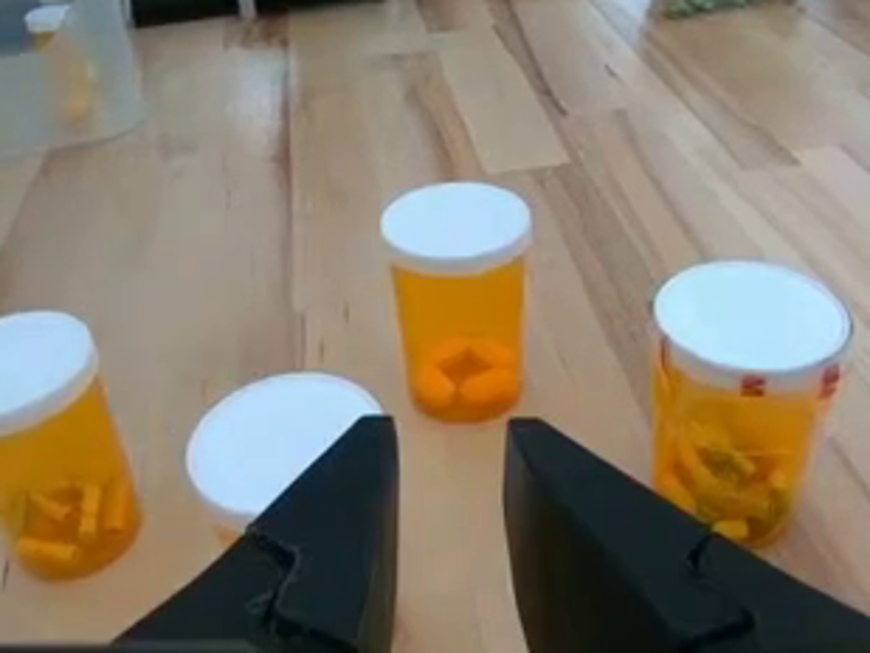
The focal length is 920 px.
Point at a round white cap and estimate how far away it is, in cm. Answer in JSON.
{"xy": [282, 417], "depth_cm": 20.7}
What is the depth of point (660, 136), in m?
0.459
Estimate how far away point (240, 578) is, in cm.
6.7
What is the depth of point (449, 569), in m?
0.253
